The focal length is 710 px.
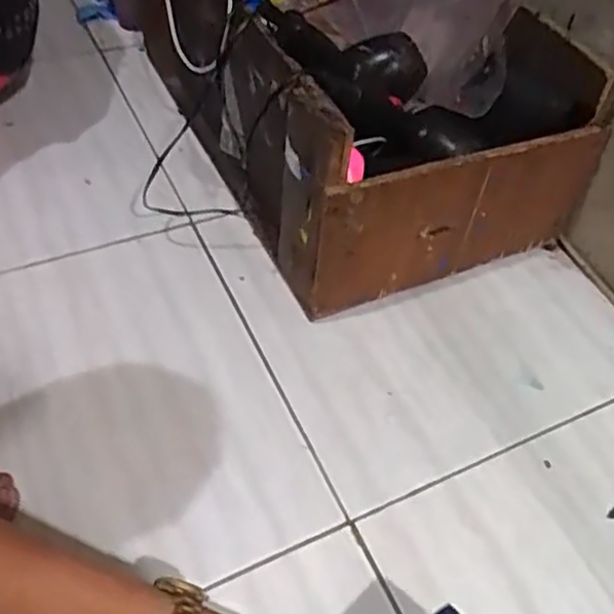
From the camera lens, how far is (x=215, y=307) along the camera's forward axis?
0.762 meters

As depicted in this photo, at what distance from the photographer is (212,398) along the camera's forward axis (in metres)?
0.682

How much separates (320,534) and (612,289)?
0.448m

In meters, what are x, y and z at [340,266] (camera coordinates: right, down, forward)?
(0.033, -0.040, 0.698)

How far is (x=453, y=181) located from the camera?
2.194 ft

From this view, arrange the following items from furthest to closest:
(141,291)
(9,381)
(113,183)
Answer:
(113,183) → (141,291) → (9,381)

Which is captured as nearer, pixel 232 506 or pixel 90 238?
pixel 232 506

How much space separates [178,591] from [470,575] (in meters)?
0.257

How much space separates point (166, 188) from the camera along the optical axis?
875mm

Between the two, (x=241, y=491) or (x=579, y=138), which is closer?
(x=241, y=491)

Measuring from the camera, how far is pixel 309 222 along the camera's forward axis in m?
0.664

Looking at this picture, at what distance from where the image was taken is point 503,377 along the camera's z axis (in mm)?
714

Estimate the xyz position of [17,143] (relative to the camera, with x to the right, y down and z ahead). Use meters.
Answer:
(-0.371, -0.211, 0.921)

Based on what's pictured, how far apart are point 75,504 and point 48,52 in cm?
74.0

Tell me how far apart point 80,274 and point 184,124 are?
11.88 inches

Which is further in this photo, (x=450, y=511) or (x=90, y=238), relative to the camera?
(x=90, y=238)

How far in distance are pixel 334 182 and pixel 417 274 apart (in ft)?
0.607

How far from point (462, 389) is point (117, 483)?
335 millimetres

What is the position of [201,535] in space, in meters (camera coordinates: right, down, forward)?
(-0.086, 0.187, 0.588)

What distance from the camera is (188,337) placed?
73.0 cm

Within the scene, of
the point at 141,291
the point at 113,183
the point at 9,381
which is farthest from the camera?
the point at 113,183

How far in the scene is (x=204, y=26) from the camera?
0.839 m

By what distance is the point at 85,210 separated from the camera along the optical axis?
843mm
